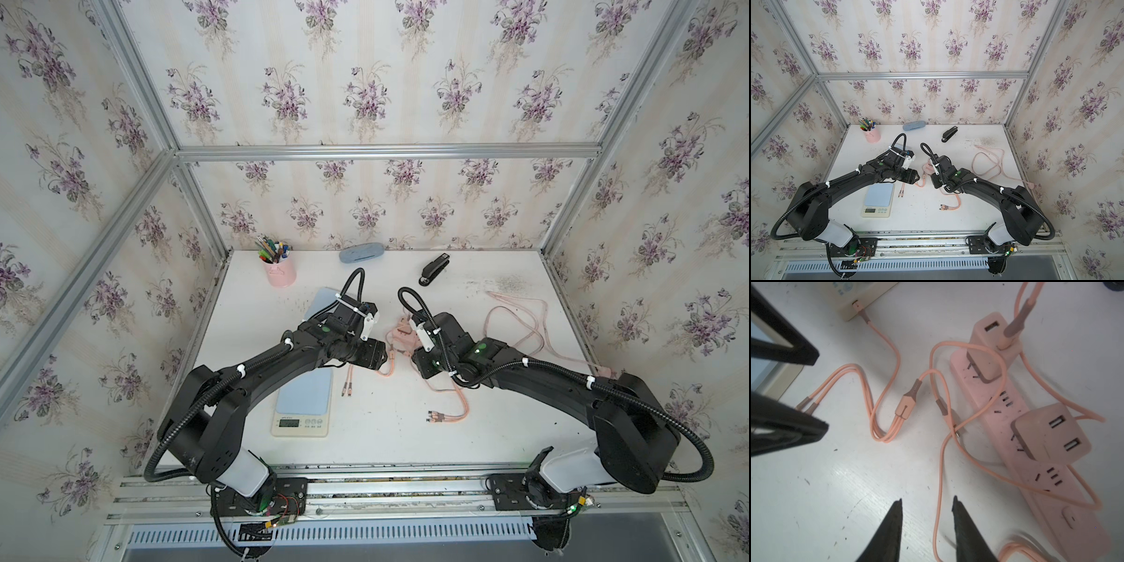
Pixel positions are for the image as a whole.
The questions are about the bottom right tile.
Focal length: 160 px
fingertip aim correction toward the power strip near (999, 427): 76 millimetres right; 9 millimetres up.
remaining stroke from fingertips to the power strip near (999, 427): 82 millimetres.
